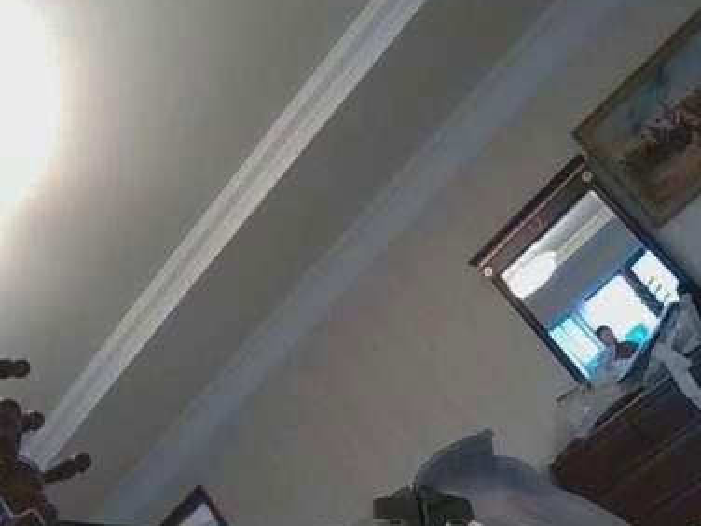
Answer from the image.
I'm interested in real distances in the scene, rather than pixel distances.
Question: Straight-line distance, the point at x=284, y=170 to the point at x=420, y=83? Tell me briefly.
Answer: Somewhere around 2.4 ft.

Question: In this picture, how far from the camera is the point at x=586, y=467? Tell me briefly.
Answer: Estimated at 9.9 ft.

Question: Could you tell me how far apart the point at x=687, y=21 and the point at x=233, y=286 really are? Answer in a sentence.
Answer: It's about 7.9 ft.

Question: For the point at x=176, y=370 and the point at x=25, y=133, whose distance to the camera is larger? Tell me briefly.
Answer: Probably the point at x=176, y=370.

